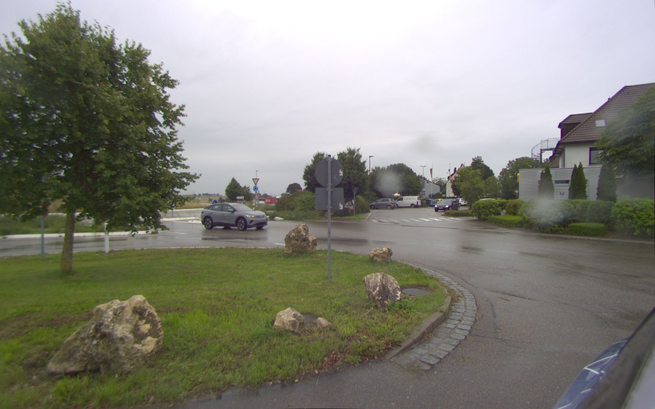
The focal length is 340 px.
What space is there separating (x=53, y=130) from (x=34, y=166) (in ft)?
3.06

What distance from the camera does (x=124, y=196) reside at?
7020 mm

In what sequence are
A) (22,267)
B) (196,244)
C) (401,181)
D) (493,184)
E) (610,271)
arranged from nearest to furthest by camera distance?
(610,271), (22,267), (196,244), (493,184), (401,181)

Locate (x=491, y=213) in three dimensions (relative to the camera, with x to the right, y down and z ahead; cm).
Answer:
(1149, 87, 2313)

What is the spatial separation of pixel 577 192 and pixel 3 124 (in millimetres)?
32107

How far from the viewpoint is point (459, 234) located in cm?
1609

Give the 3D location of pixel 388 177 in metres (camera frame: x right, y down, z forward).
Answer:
(11.07, -3.86, 57.27)

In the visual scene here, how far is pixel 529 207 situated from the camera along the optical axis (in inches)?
725

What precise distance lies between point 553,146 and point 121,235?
136 feet

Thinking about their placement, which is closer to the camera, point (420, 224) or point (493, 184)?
point (420, 224)

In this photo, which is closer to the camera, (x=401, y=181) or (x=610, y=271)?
(x=610, y=271)

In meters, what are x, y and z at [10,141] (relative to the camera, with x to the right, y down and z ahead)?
(-6.33, -1.15, 6.86)

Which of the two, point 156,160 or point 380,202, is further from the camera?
point 380,202

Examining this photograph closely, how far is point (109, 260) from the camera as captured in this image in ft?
36.2

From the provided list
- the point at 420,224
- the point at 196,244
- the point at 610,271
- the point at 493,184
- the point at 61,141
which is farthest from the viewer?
the point at 493,184

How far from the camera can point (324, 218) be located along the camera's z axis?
2857 centimetres

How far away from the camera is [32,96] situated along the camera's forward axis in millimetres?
6064

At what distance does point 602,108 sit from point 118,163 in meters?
41.7

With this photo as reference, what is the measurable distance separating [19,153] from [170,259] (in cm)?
451

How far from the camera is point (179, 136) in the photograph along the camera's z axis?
847 centimetres

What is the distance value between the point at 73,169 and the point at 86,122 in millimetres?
1282

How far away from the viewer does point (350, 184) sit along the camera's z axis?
30933 millimetres

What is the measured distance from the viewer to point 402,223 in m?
23.3
